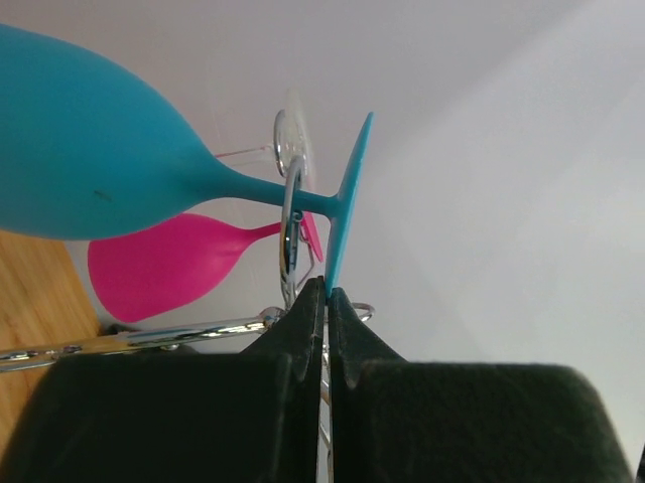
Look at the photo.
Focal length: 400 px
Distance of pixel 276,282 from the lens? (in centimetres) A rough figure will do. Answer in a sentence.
From where the picture was taken, pixel 276,282 is about 58 cm away.

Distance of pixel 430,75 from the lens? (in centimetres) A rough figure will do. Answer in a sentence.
From where the picture was taken, pixel 430,75 is about 46 cm away.

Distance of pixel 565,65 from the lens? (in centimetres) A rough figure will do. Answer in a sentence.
From where the picture was taken, pixel 565,65 is about 46 cm away.

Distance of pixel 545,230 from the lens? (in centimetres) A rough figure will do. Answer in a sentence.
From where the picture was taken, pixel 545,230 is about 56 cm away.

